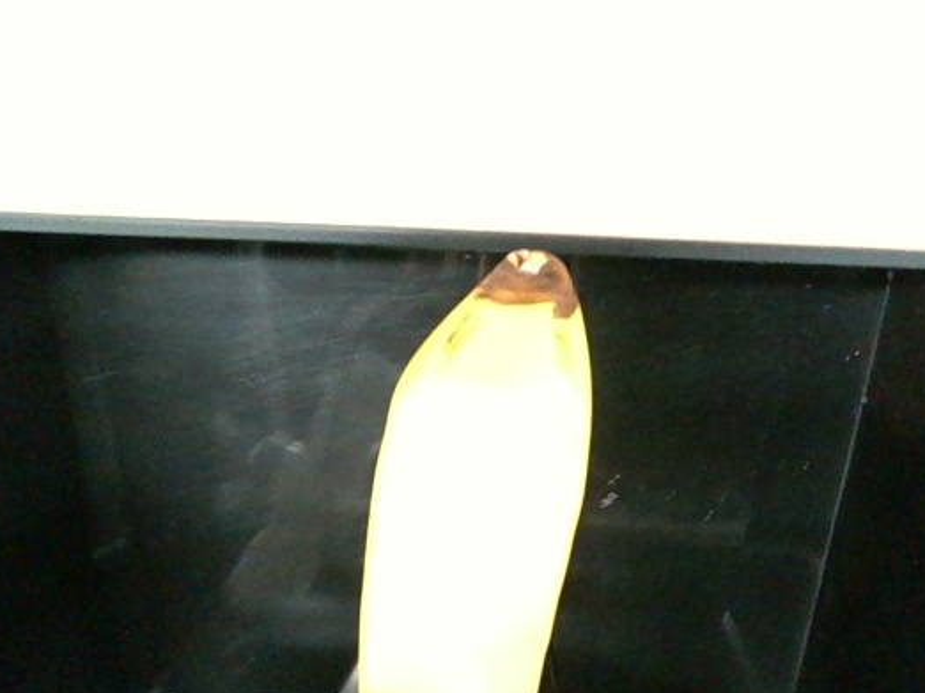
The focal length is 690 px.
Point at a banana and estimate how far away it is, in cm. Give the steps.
Position in the image: (468, 576)
Opposite edges: (366, 532), (568, 564)
Size in the image = sqrt((568 - 366)^2 + (564 - 532)^2) = 205 px
True size ≈ 3.3 cm
Depth = focal length * true size / size in the image = 690 * 3.3 / 205 = 11.1 cm
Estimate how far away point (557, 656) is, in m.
0.300
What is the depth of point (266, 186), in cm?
20.2
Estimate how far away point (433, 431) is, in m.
0.099
